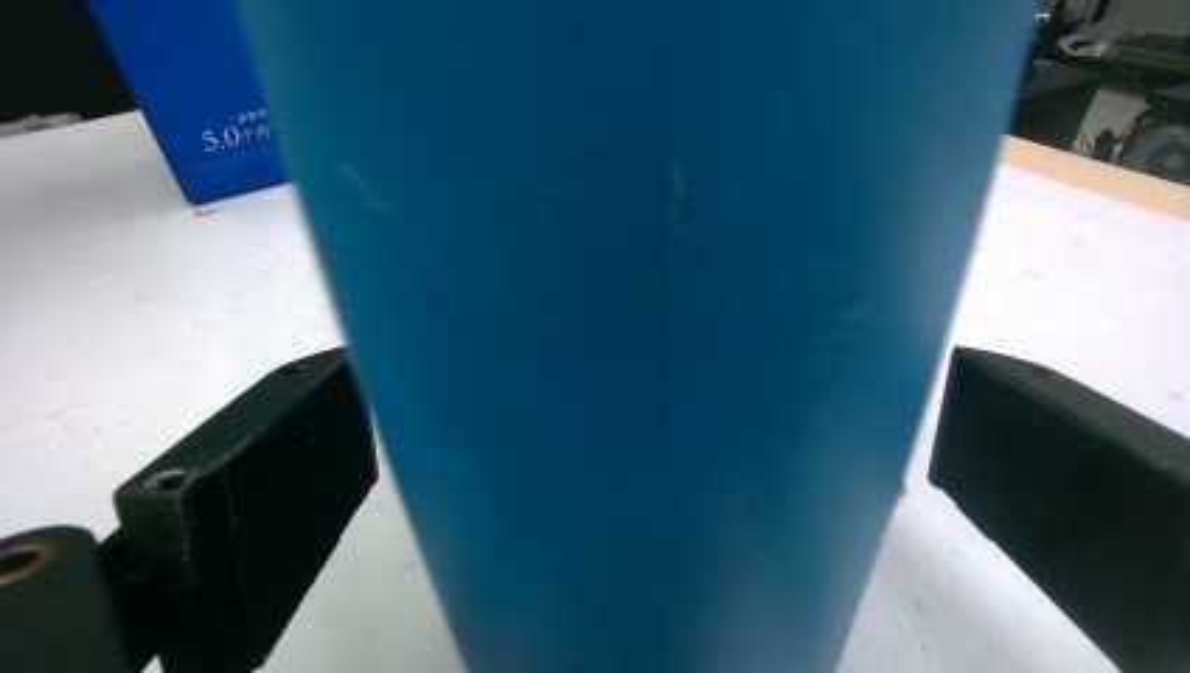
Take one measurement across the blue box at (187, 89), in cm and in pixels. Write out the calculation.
Real size ~ 5.3 cm
Opposite edges: (145, 111), (248, 59)
Size in the image = sqrt((248 - 145)**2 + (111 - 59)**2) = 115 px
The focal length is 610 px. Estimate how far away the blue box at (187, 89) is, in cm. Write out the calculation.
Depth = focal length * real size / size in the image = 610 * 5.3 / 115 = 28.1 cm
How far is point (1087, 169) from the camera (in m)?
0.33
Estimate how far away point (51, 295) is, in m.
0.25
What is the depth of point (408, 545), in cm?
15.3
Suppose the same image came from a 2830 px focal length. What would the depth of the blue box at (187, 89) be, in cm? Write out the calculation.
Depth = focal length * real size / size in the image = 2830 * 5.3 / 115 = 130.4 cm
